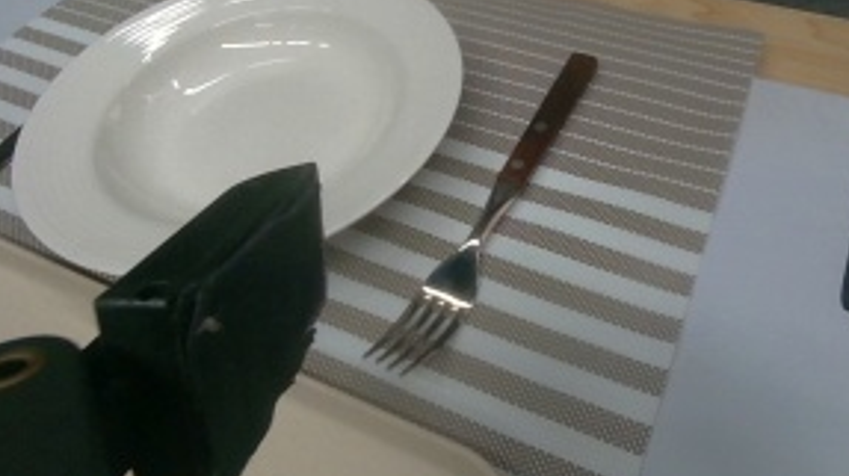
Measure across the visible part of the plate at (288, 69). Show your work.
Physical size ≈ 20.8 cm
Edges: (16, 154), (458, 73)
Size in pixels = √((458 − 16)² + (154 − 73)²) = 449 px
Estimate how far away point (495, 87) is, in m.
0.36
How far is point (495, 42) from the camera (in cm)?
38.3
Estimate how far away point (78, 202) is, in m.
0.28
